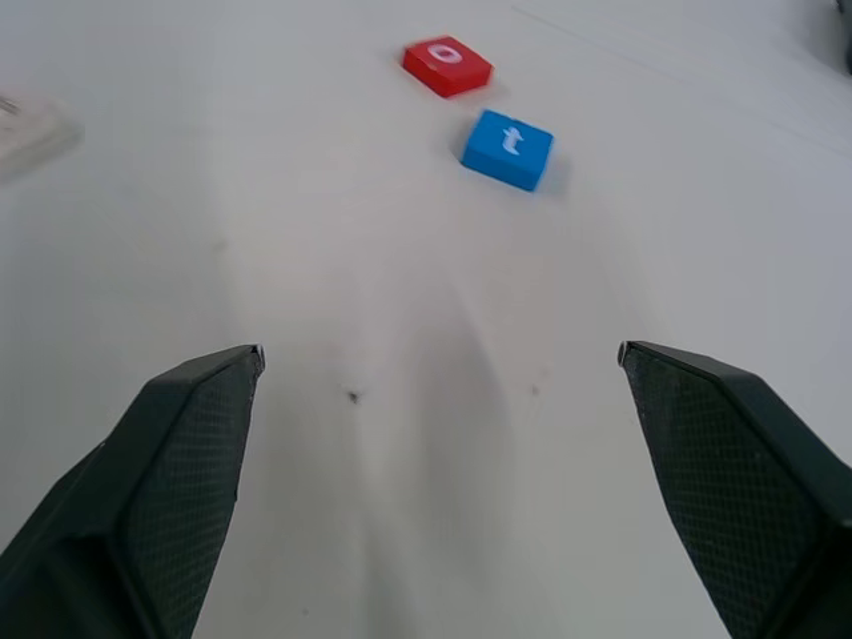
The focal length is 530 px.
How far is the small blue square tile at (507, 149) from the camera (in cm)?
22.8
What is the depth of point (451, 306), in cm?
17.8
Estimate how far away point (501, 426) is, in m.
0.15
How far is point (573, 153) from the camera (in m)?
0.25
